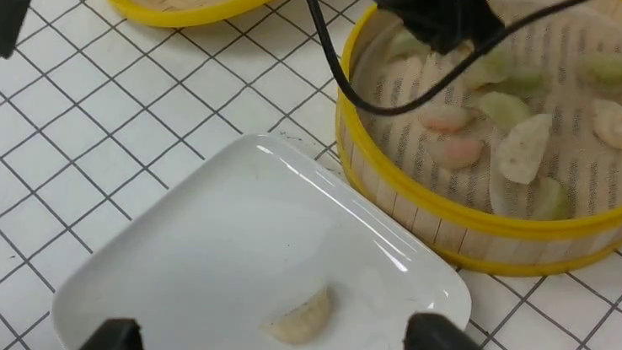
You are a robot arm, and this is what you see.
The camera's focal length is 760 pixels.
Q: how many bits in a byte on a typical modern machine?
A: 8 bits
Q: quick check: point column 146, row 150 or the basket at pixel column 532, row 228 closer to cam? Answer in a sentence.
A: Depth-wise, of point column 146, row 150 and the basket at pixel column 532, row 228, the nearer is the basket at pixel column 532, row 228.
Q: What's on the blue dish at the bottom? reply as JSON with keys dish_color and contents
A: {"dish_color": "white, not blue", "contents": "one pale dumpling"}
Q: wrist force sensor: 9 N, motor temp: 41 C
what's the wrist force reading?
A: 9 N
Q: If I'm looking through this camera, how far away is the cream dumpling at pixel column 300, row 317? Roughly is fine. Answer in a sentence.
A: Along the camera's viewing axis, the cream dumpling at pixel column 300, row 317 is 22 inches out.
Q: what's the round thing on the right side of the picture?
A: It's a steamer basket with yellow rims, holding colored dumplings.
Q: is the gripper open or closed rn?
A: Open, fingers spread apart
